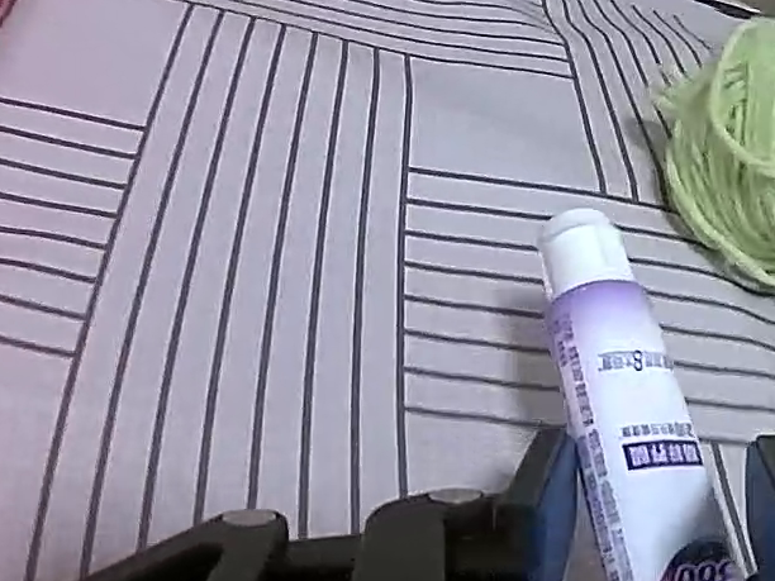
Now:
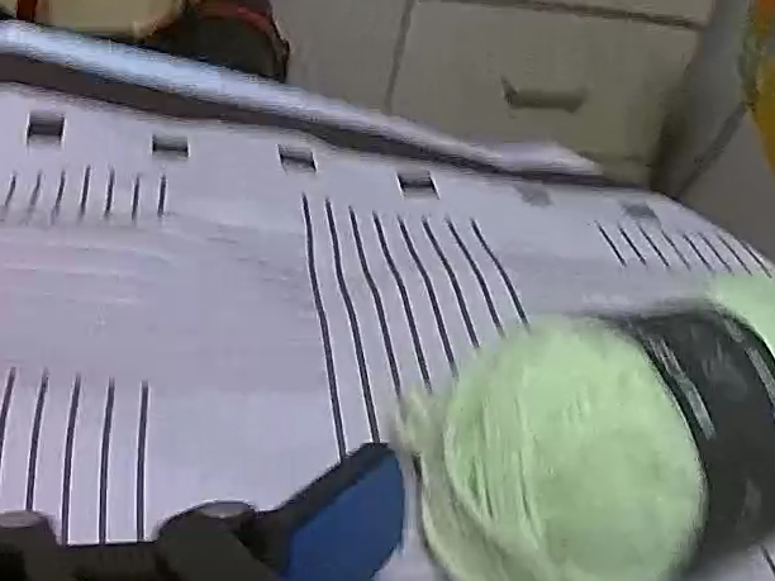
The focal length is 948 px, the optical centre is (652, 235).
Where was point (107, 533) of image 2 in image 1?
[372, 149]
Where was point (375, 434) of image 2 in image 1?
[616, 121]
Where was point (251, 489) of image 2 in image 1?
[508, 138]
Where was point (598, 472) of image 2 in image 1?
out of view
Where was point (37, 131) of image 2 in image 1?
out of view
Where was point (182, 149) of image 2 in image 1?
out of view
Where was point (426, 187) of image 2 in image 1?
out of view
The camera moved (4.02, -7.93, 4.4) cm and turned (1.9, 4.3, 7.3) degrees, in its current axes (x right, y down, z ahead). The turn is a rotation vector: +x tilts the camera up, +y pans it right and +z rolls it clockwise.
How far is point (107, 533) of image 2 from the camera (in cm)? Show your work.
Same point in image 1: (372, 149)
Lens distortion: too large to triangulate
Depth ~ 20.1 cm
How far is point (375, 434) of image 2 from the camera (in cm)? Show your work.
Same point in image 1: (616, 121)
Lens distortion: too large to triangulate
Depth ~ 25.9 cm
